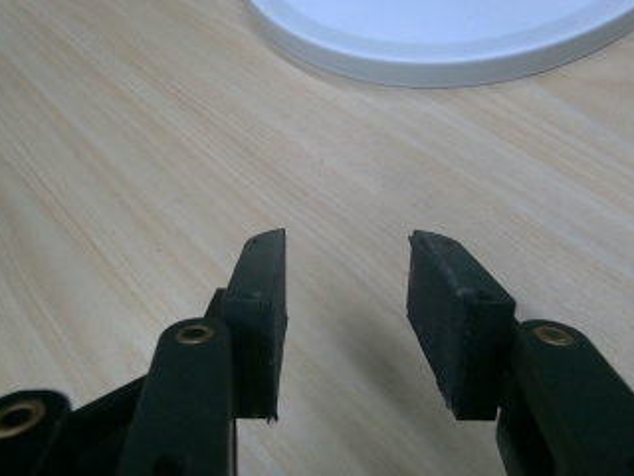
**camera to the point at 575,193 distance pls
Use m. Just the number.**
0.143

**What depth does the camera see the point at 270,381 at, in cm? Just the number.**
7.2

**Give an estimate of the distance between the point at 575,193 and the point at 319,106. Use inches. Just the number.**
3.9

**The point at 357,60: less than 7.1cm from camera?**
nope

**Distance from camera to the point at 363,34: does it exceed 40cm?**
nope

